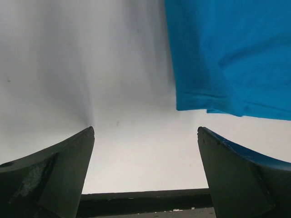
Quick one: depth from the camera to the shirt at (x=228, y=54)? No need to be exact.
Roughly 15 cm.
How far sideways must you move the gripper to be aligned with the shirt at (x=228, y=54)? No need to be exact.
7 cm right.
